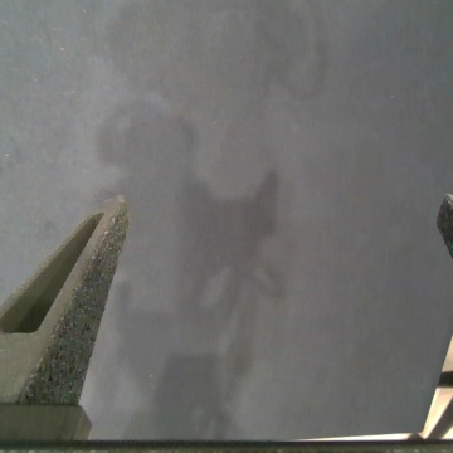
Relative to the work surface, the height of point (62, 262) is 7.8 in.
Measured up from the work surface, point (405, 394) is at 0.0 in.
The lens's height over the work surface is 11.7 in.
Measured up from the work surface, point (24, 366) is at 9.0 in.
